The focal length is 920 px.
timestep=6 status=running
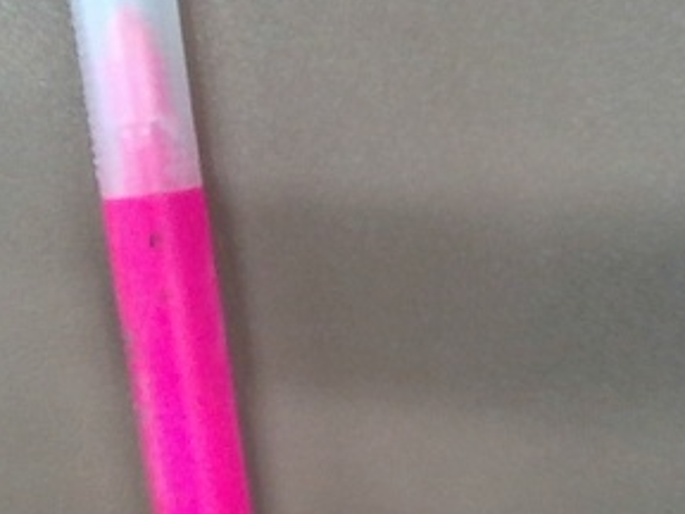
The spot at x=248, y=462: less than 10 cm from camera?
No
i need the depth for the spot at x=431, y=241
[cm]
~14.2 cm
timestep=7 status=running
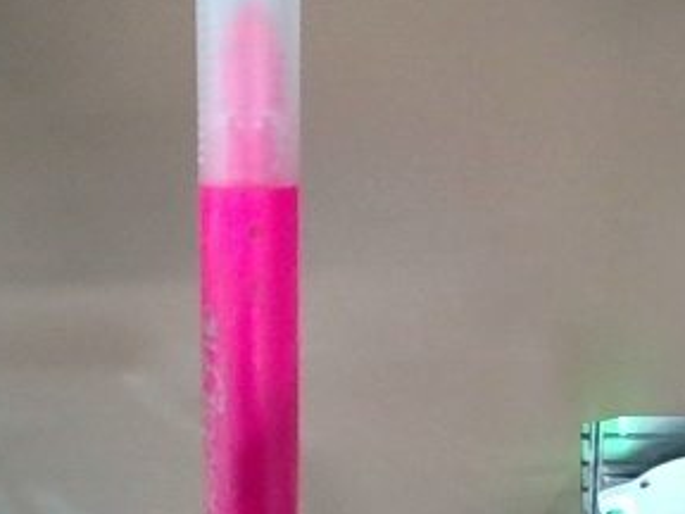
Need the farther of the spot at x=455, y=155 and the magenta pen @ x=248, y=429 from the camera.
The spot at x=455, y=155
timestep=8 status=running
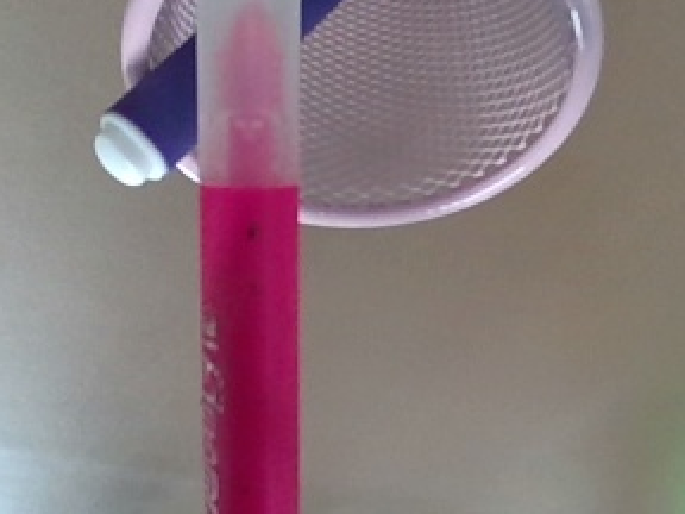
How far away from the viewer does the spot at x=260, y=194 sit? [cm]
~12.9 cm
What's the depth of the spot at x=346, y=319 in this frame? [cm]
~42.8 cm
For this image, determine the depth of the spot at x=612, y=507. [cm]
~63.0 cm
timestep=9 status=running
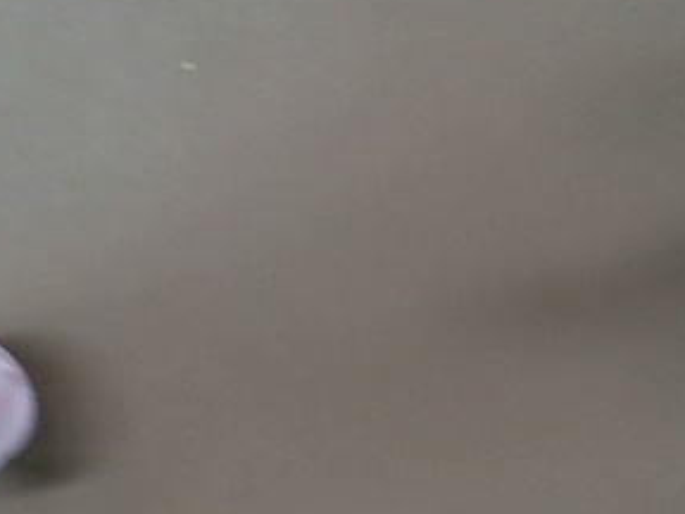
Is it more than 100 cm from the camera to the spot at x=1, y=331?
No
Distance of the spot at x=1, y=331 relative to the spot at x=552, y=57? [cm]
~32.2 cm
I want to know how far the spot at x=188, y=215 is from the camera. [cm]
~46.8 cm
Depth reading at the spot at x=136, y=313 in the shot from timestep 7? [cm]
~63.7 cm
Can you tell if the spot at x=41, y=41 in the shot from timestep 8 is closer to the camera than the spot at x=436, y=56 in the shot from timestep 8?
No
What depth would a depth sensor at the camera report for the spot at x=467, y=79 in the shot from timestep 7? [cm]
~45.9 cm
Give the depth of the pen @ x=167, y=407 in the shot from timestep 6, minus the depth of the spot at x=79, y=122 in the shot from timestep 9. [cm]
-33.2 cm
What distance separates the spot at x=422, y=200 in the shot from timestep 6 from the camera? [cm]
~14.1 cm
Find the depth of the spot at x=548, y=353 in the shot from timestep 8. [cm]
~45.4 cm
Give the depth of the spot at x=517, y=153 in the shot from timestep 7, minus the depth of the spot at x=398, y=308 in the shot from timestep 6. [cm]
34.6 cm
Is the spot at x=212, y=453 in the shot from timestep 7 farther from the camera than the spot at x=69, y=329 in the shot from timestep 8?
No
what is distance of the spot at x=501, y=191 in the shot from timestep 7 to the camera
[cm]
~50.9 cm
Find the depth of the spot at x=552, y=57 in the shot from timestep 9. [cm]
~42.2 cm
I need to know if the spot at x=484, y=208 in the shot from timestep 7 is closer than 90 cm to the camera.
Yes
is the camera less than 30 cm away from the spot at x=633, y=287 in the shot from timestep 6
Yes
